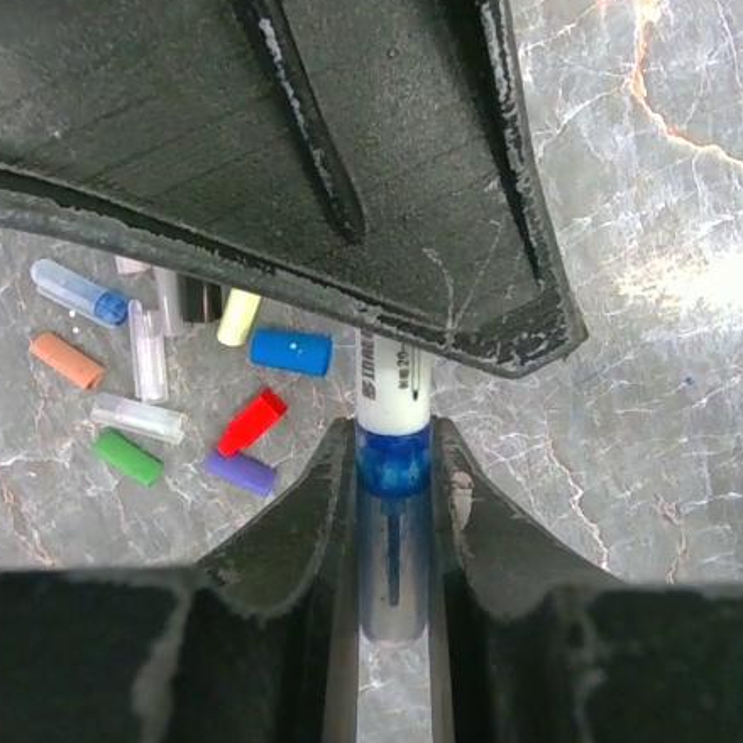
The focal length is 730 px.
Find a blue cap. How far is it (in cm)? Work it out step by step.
Pixel: (286, 349)
Edges: (249, 345), (331, 357)
Apparent size = √((331 − 249)² + (357 − 345)²) = 83 px
Actual size ≈ 3.4 cm
Depth = focal length × actual size ÷ apparent size = 730 × 3.4 ÷ 83 = 29.9 cm
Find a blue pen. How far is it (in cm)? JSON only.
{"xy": [391, 407], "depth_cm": 11.0}
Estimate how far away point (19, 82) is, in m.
0.072
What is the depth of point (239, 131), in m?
0.082
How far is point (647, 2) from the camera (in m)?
0.254
